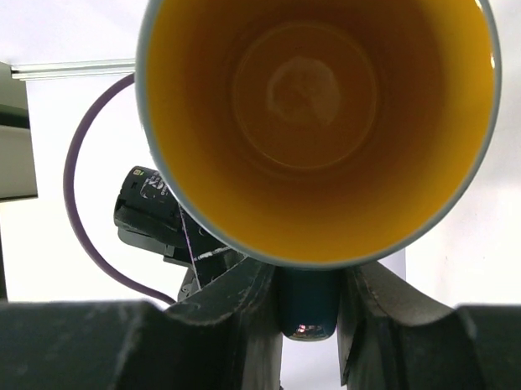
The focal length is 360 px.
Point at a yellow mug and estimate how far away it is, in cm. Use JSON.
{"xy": [317, 91], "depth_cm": 14.6}
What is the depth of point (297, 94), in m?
0.15
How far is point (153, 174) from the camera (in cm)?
30.1
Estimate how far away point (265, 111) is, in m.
0.15
